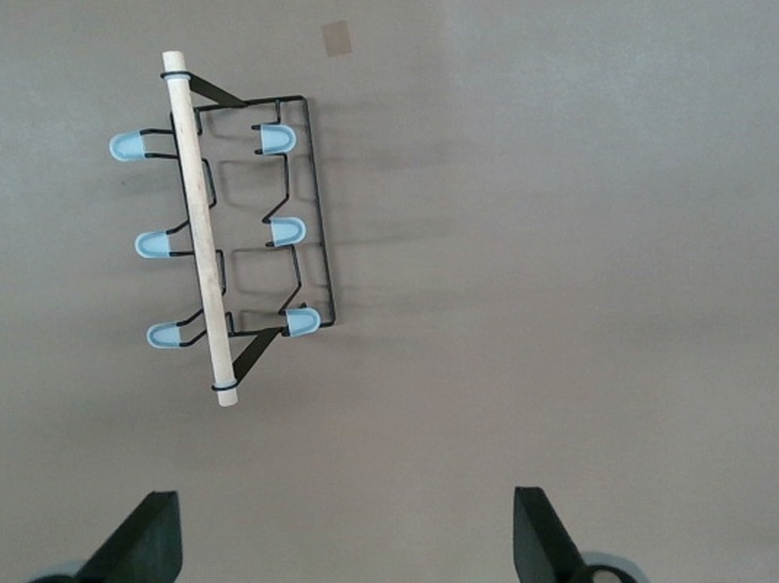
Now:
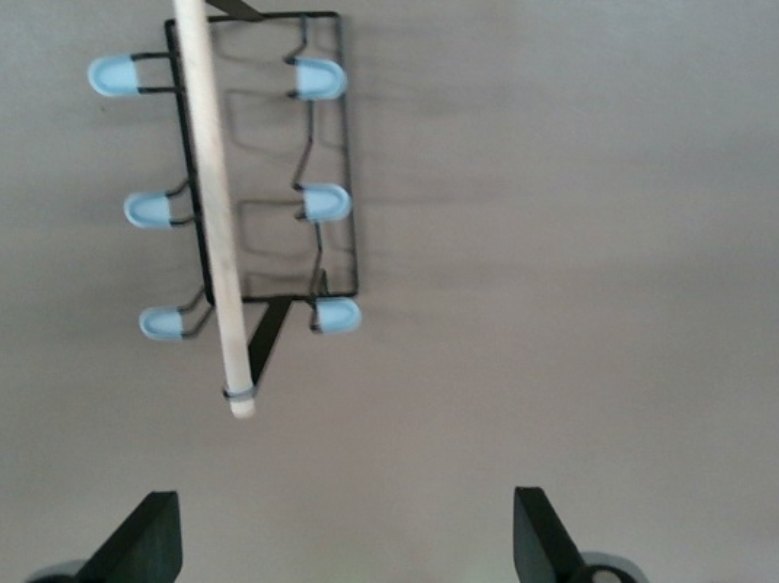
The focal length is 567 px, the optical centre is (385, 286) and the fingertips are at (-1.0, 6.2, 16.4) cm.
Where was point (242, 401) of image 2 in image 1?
[226, 389]
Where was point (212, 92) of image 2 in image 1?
[196, 150]
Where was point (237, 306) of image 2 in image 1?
[220, 312]
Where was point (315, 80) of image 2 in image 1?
[274, 140]
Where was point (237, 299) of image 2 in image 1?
[220, 308]
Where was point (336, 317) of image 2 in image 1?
[303, 323]
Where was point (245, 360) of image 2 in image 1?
[228, 358]
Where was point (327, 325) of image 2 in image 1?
[295, 330]
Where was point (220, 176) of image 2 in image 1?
[204, 212]
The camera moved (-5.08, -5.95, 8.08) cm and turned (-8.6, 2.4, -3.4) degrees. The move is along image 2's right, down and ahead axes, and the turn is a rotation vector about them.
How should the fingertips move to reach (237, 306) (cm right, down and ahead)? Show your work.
Match in image 1: (220, 312)
Lens distortion: small
Corrected for the turn = (220, 312) rotated by (8.6, -2.4, 3.4) degrees = (194, 216)
Shift in y = 216 - 306 = -90 px
Pixels from centre = 216 - 286 = -70 px
Depth = (focal length * move down - pixels from centre * move ahead) / shift = (567 * (-5.95) - (-70) * 8.08) / (-90) = (-3373.65 - (-565.6)) / (-90) = -2808.05 / (-90) = 31.2 cm
Right of the camera = (x - centre x) * depth / focal length = (237 - 385) * 31.2 / 567 = -8.1 cm
Down from the camera = (y - centre y) * depth / focal length = (306 - 286) * 31.2 / 567 = 1.1 cm
Offset = (right, down, depth) - fingertips = (-8.1, 1.1, 31.2) - (-1.0, 6.2, 16.4) = (-7.1, -5.1, 14.8) cm
Between the fingers? no
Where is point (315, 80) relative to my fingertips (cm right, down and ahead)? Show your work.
Match in image 1: (274, 140)
Lens distortion: small
Corrected for the turn = (274, 140) rotated by (8.6, -2.4, 3.4) degrees = (255, 35)
Shift in x = 255 - 315 = -60 px
Pixels from centre = 255 - 385 = -130 px
Depth = (focal length * move right - pixels from centre * move ahead) / shift = (567 * (-5.08) - (-130) * 8.08) / (-60) = (-2880.36 - (-1050.4)) / (-60) = -1829.96 / (-60) = 30.5 cm
Right of the camera = (x - centre x) * depth / focal length = (315 - 385) * 30.5 / 567 = -3.8 cm
Down from the camera = (y - centre y) * depth / focal length = (80 - 286) * 30.5 / 567 = -11.1 cm
Offset = (right, down, depth) - fingertips = (-3.8, -11.1, 30.5) - (-1.0, 6.2, 16.4) = (-2.8, -17.3, 14.1) cm
Between the fingers? no
